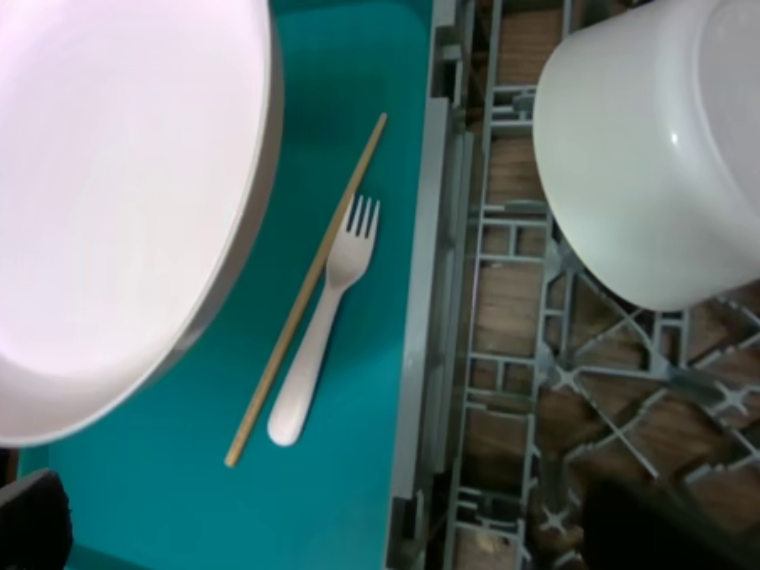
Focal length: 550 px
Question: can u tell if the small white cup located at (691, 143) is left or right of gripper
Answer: right

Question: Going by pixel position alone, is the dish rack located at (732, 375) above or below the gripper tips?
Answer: The dish rack located at (732, 375) appears above the gripper tips in the picture.

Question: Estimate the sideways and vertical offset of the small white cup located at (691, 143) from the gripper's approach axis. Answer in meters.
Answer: It's 0.108 m right and 0.047 m up in the gripper's frame.

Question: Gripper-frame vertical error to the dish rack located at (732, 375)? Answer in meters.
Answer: In the gripper's frame, the vertical correction needed to align with the dish rack located at (732, 375) is 0.065 m down.

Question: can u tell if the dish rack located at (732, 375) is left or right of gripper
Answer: right

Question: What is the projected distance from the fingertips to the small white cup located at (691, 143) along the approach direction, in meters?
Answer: 0.095 m from the fingertips.

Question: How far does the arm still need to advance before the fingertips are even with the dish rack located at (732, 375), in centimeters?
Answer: Around 14.3 cm to go.

